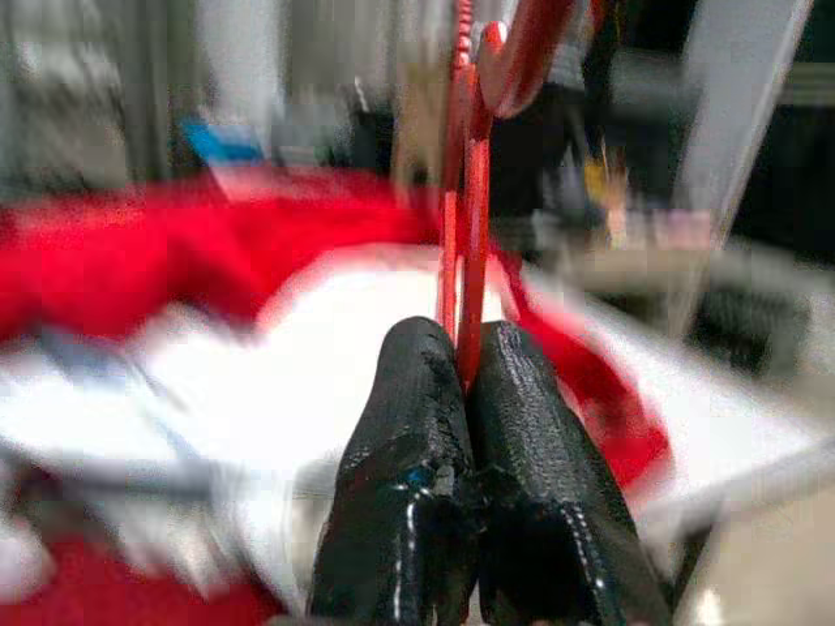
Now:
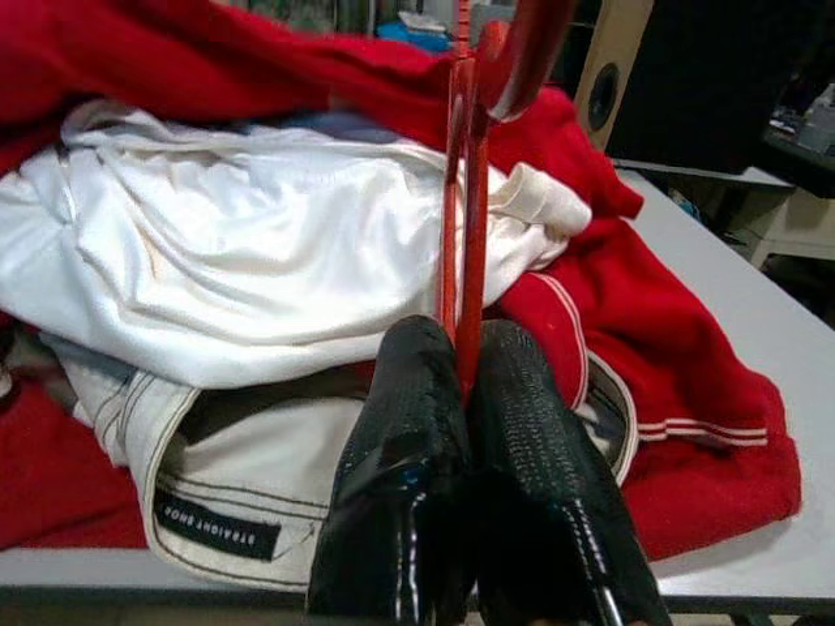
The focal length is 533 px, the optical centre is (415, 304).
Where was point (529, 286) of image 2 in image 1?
hidden
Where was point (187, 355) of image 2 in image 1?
hidden
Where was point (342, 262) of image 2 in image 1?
hidden
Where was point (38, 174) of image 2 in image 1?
[157, 334]
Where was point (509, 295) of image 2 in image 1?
hidden
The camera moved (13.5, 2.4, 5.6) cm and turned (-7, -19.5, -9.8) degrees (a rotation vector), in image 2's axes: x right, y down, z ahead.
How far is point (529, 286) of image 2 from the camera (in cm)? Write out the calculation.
Match in image 1: hidden, so can't triangulate
Depth ≈ 22.8 cm
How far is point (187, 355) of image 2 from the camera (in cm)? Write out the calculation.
Match in image 1: hidden, so can't triangulate
Depth ≈ 19.8 cm
